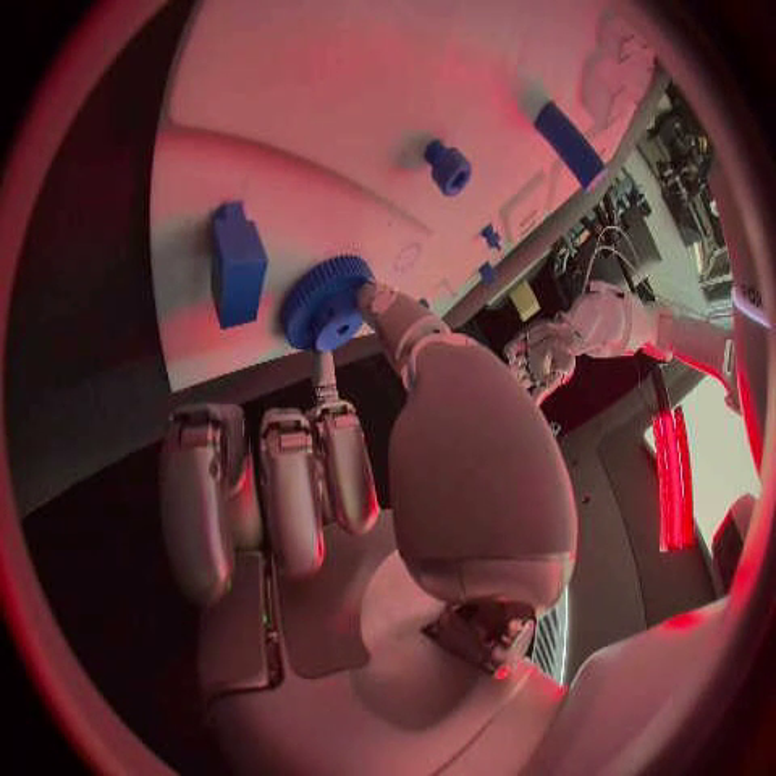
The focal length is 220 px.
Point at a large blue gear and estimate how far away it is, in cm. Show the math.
Position in the image: (322, 307)
Edges: (290, 343), (368, 266)
Span in pixels = √((368 − 290)² + (343 − 266)²) = 110 px
Physical span ≈ 5.4 cm
Depth = focal length × physical span / span in pixels = 220 × 5.4 / 110 = 10.8 cm
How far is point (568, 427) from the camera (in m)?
2.26
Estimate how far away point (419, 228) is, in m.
0.12
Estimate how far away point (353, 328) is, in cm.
13.2
